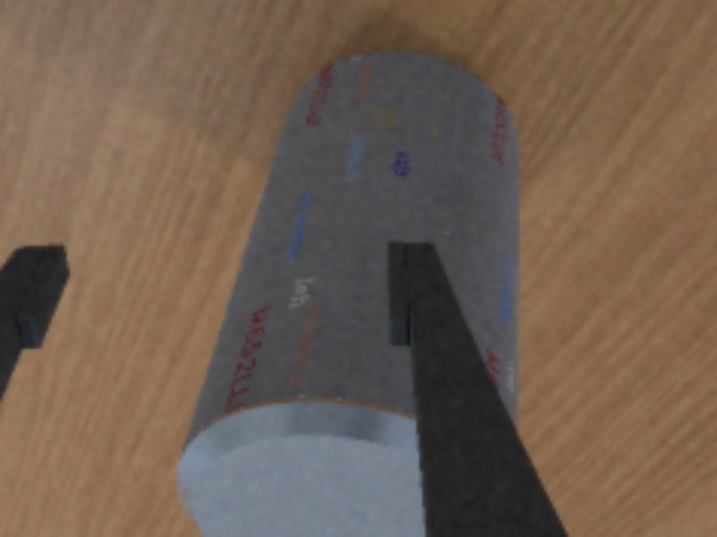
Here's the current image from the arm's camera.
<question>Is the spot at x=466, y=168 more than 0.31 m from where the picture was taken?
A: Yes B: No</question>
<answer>B</answer>
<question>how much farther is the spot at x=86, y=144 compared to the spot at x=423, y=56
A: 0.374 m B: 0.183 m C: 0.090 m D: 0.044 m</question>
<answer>D</answer>
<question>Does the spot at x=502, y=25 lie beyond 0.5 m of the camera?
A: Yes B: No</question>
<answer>B</answer>
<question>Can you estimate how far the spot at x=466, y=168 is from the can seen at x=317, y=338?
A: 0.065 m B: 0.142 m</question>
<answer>A</answer>
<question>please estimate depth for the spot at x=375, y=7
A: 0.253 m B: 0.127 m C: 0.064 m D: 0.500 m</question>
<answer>A</answer>
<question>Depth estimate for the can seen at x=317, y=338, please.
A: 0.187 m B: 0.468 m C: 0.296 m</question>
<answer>A</answer>
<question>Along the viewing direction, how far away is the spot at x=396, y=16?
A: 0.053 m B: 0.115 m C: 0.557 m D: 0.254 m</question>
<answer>D</answer>
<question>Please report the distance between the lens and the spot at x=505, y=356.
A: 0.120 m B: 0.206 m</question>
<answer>B</answer>
